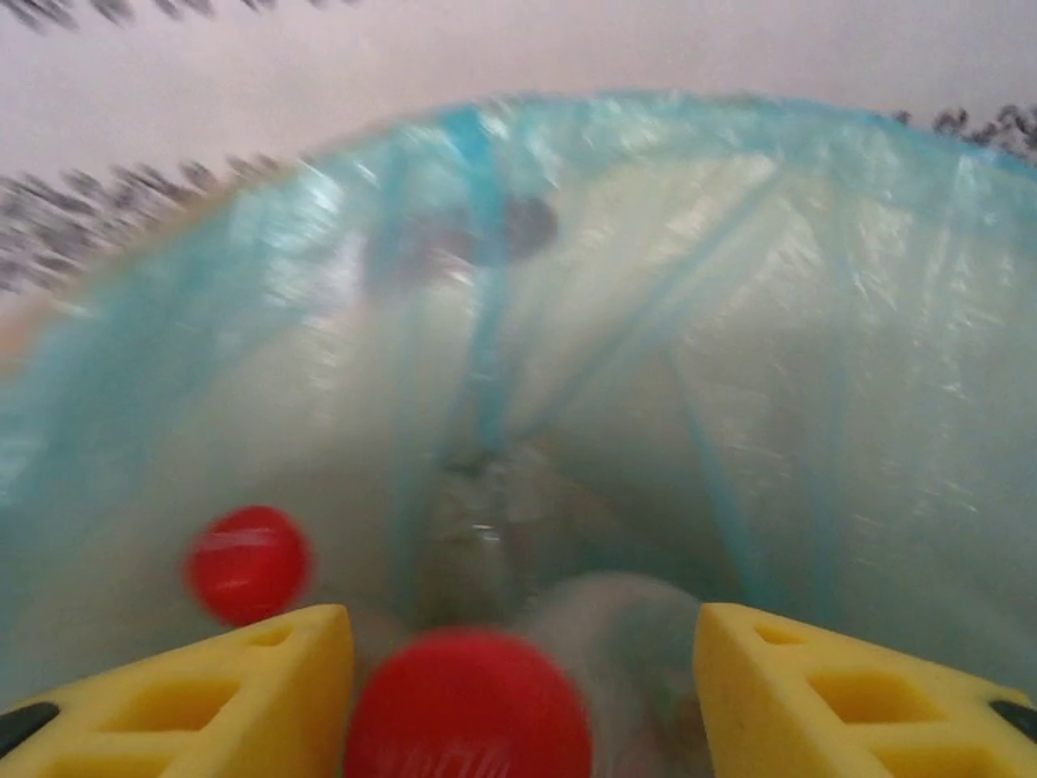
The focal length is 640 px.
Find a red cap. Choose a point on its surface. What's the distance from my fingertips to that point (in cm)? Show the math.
Where the fingertips would meet: at (523, 636), depth: about 9.3 cm
Red cap: at (247, 571), depth: about 16.6 cm
Forward = object depth - fingertip depth = 16.6 - 9.3 = 7.3 cm
Right of the fingertips: about -7.2 cm
Down from the fingertips: about 1.1 cm
Total distance = sqrt(forward^2 + right^2 + down^2) = sqrt(7.3^2 + (-7.2)^2 + 1.1^2) = 10.3 cm
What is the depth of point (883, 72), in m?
0.273
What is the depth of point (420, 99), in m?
0.284
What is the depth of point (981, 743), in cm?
5.8
